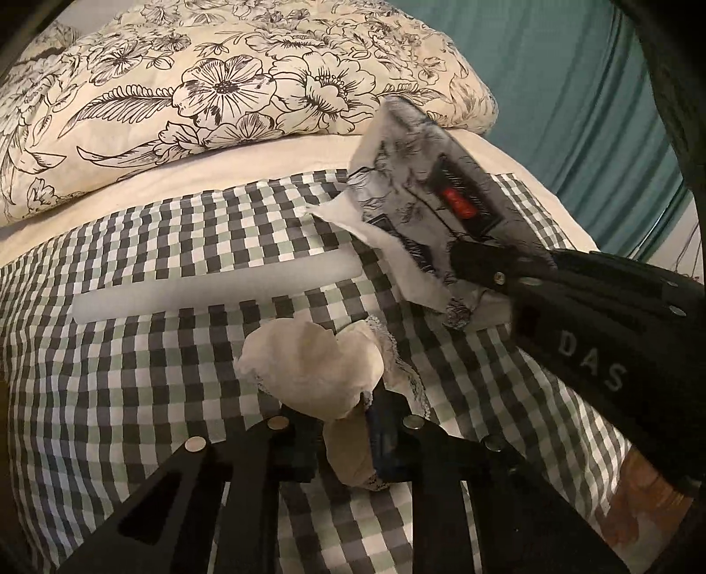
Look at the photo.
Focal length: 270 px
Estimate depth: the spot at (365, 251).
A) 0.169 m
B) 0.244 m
A
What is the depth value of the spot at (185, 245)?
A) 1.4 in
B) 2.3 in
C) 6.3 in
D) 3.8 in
C
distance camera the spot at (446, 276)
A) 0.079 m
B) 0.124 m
B
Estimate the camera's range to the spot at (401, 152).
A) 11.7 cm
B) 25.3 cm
A
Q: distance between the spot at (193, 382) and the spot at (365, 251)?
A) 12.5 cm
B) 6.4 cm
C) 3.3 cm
A
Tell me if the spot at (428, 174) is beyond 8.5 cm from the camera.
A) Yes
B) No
A
